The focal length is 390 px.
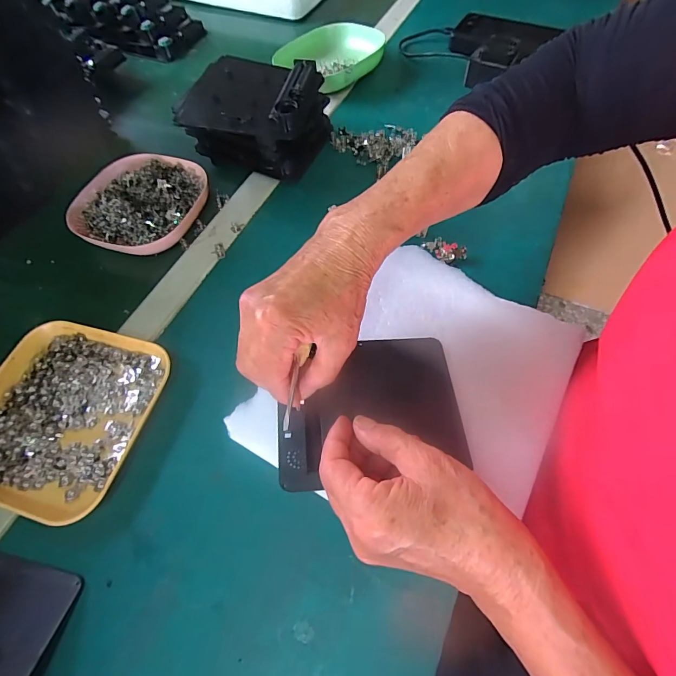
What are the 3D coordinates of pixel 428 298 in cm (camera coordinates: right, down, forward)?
(8.1, -3.6, 34.8)

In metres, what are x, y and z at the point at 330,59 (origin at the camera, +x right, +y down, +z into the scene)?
(-0.011, -0.407, 0.567)

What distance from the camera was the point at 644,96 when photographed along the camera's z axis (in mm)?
231

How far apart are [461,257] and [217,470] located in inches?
11.37

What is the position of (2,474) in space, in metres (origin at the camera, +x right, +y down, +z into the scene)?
(-0.254, 0.103, 0.293)

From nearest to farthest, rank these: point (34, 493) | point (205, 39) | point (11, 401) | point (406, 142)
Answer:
1. point (34, 493)
2. point (11, 401)
3. point (406, 142)
4. point (205, 39)

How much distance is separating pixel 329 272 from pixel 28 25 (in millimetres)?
435

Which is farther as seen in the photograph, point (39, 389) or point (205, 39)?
point (205, 39)

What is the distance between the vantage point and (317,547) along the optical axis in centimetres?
26.8

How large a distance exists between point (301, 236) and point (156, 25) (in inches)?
19.45

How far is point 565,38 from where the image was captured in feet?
0.84

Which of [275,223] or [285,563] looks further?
[275,223]

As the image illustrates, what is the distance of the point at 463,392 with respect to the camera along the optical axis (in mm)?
312

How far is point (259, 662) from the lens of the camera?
235 mm

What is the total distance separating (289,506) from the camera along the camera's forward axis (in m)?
0.28

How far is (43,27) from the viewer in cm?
40.0

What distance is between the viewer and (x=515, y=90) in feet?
0.84

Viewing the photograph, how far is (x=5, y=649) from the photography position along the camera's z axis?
23.4cm

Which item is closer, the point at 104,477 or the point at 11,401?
the point at 104,477

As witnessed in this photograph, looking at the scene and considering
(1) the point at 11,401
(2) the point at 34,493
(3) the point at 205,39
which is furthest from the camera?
(3) the point at 205,39

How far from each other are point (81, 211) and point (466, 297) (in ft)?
1.35

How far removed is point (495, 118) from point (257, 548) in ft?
1.08

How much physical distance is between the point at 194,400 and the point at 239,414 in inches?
1.74
